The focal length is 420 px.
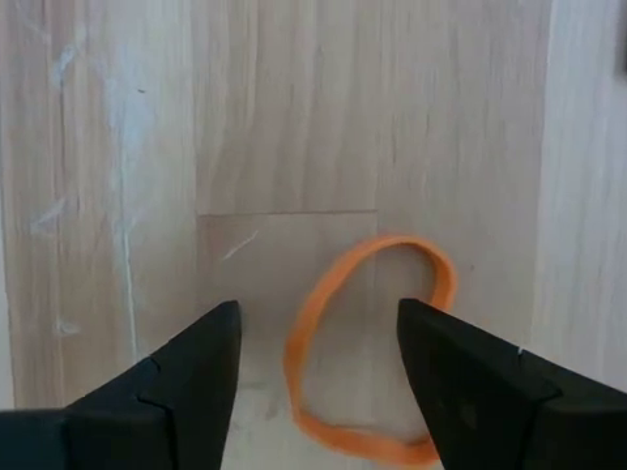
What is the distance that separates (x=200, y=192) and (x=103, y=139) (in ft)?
0.09

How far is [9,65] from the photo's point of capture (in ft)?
0.30

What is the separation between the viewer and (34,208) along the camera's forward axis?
96 mm

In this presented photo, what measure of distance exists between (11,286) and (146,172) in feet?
0.14

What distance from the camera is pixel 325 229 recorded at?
11.3 cm

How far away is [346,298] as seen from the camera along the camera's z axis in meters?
0.12

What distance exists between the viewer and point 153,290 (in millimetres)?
105

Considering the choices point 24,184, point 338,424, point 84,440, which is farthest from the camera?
point 338,424

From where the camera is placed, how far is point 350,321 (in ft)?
0.38

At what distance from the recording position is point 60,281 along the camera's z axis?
0.326 feet

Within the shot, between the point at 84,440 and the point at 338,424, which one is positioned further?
the point at 338,424

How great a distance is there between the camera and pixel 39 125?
95 millimetres

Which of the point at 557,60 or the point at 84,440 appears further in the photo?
the point at 557,60

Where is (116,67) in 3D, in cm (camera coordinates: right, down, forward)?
(-4.7, -4.0, 9.7)

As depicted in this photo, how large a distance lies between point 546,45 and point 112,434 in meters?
0.14

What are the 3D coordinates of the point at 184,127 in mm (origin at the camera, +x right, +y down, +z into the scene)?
(-32, -27, 102)

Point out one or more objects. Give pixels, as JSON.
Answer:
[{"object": "orange rubber band", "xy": [363, 342]}]
